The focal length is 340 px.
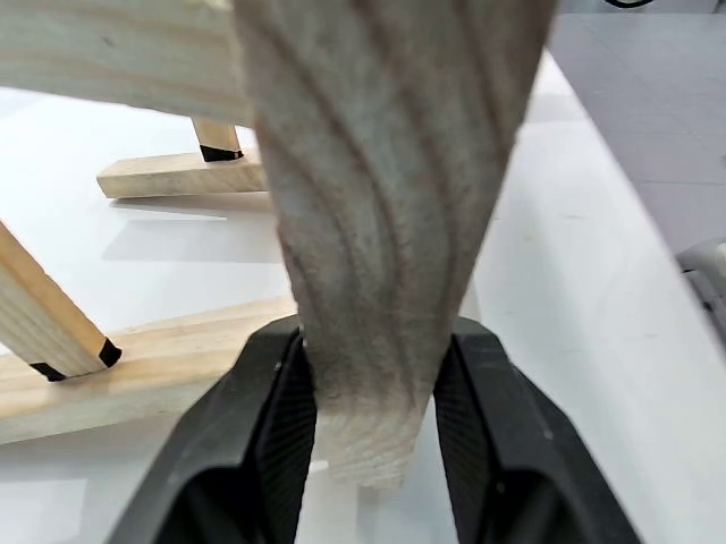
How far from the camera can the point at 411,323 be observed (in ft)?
0.209

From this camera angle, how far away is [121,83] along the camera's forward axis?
0.217 ft

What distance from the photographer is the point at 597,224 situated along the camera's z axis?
8.73 inches

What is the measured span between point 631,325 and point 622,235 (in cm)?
7.4

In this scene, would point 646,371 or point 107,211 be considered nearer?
point 646,371

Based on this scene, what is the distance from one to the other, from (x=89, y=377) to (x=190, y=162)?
193 mm

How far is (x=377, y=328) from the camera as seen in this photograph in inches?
2.55

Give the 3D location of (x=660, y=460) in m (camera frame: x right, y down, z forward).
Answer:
(0.109, 0.062, 0.128)

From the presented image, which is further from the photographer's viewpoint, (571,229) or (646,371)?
(571,229)

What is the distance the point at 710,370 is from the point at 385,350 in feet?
0.557

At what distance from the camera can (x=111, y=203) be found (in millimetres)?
294

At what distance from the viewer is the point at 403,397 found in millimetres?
79

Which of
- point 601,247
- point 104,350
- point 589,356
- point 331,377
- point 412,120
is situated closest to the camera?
point 412,120

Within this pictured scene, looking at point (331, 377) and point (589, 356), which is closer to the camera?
point (331, 377)

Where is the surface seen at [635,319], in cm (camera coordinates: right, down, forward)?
(13.2, 1.1, 17.1)

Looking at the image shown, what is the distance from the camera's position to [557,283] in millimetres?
191

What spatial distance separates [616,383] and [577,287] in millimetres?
58

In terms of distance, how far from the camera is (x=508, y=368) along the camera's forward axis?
0.063 m

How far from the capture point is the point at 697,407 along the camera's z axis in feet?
0.459

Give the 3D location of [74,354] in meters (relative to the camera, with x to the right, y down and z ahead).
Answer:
(-0.104, 0.020, 0.121)

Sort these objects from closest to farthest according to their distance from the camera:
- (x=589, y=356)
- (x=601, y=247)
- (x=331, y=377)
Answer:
(x=331, y=377)
(x=589, y=356)
(x=601, y=247)

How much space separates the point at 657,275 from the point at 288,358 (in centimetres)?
21.5
